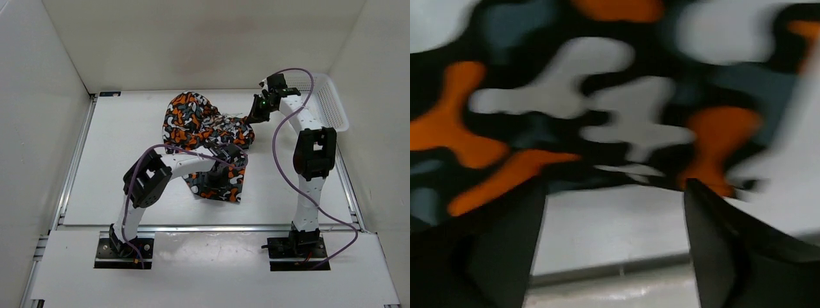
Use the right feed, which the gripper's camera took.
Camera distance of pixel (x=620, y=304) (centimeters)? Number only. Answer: 28.6
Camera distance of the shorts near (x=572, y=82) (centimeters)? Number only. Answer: 14.1
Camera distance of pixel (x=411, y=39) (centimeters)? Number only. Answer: 12.3
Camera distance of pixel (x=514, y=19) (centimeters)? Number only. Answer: 12.2
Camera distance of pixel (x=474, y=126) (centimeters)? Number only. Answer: 15.3
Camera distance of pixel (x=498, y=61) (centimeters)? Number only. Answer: 13.2
